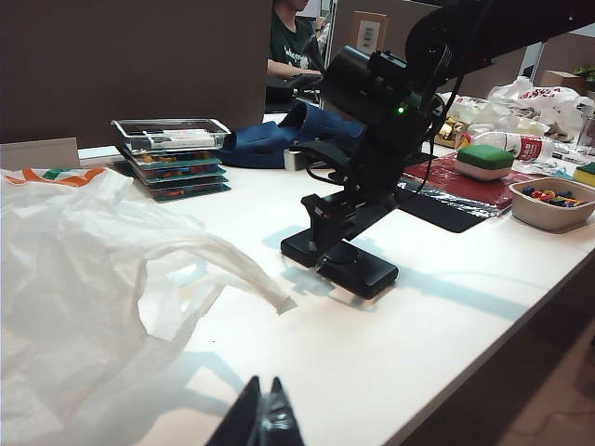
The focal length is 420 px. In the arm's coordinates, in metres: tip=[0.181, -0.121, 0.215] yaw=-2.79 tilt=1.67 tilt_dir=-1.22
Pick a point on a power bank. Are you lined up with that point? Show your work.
Power bank: pixel (343, 263)
Going straight down, the gripper lands: below the image
Gap right in the image ≈ 0.060 m
Gap up in the image ≈ 0.372 m
Image right, in the arm's axes = (cos(yaw), sin(yaw)) = (cos(-2.79), sin(-2.79)) = (-0.939, -0.344)
Image up, in the arm's axes = (-sin(yaw), cos(yaw)) = (0.344, -0.939)
Move = gap right * image right + gap up * image up = 0.060 * (-0.939, -0.344) + 0.372 * (0.344, -0.939) = (0.072, -0.370) m
Goal = tip + move = (0.181, -0.121) + (0.072, -0.370) = (0.253, -0.491) m
Length of the move = sqrt(0.072^2 + (-0.370)^2) = 0.377 m
Lined up (within 0.02 m)? 0.377 >= 0.02, so no
